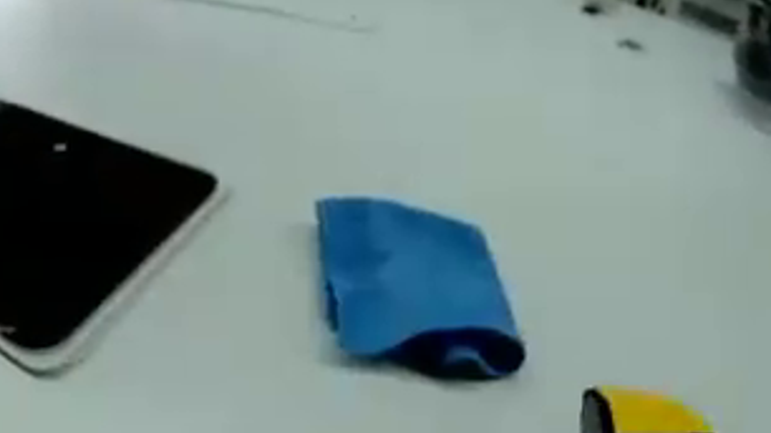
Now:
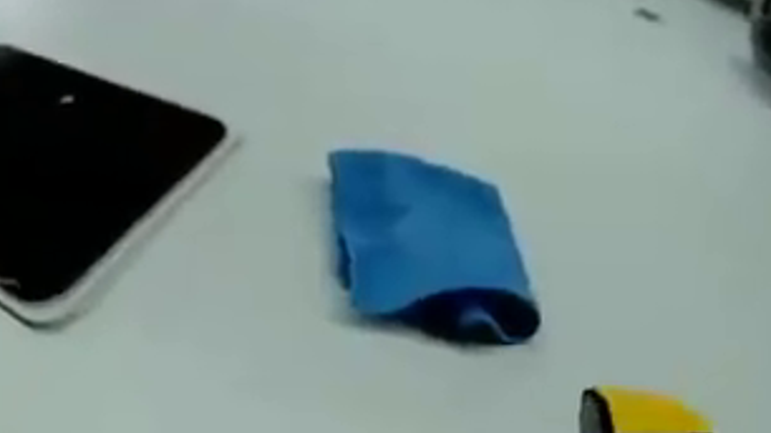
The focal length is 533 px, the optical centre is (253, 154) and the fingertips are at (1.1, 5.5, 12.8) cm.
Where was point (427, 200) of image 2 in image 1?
[410, 244]
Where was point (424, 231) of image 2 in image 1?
[408, 275]
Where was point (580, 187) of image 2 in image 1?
[564, 222]
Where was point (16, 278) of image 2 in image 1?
[15, 326]
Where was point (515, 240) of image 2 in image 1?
[499, 279]
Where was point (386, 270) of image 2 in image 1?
[372, 313]
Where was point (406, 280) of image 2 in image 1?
[392, 322]
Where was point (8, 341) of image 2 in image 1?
[8, 386]
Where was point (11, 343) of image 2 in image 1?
[10, 388]
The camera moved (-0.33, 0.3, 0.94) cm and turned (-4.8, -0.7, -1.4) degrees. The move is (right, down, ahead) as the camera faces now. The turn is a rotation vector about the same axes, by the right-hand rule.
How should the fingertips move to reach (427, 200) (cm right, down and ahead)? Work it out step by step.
Same point in image 1: (410, 244)
Lens distortion: small
Corrected for the turn = (410, 244) rotated by (4.8, 0.7, 1.4) degrees = (414, 203)
Parallax in x = 414 - 427 = -13 px
Pixels from centre = 414 - 253 = 161 px
Depth = (focal length * move right - pixels from centre * move ahead) / parallax = (533 * (-0.33) - 161 * 0.94) / (-13) = (-175.89 - 151.34) / (-13) = -327.23 / (-13) = 25.2 cm
Right of the camera ≈ 8.6 cm
Down from the camera ≈ 2.3 cm
From the fingertips = (right, down, depth) - fingertips = (8.6, 2.3, 25.2) - (1.1, 5.5, 12.8) = (7.5, -3.2, 12.4) cm
Is that point where the fingertips would close? no
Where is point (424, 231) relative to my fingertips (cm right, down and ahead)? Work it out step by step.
Same point in image 1: (408, 275)
Lens distortion: small
Corrected for the turn = (408, 275) rotated by (4.8, 0.7, 1.4) degrees = (410, 233)
Parallax in x = 410 - 424 = -14 px
Pixels from centre = 410 - 253 = 157 px
Depth = (focal length * move right - pixels from centre * move ahead) / parallax = (533 * (-0.33) - 157 * 0.94) / (-14) = (-175.89 - 147.58) / (-14) = -323.47 / (-14) = 23.1 cm
Right of the camera ≈ 7.8 cm
Down from the camera ≈ 3.5 cm
From the fingertips = (right, down, depth) - fingertips = (7.8, 3.5, 23.1) - (1.1, 5.5, 12.8) = (6.7, -2.0, 10.3) cm
Is that point where the fingertips would close? no
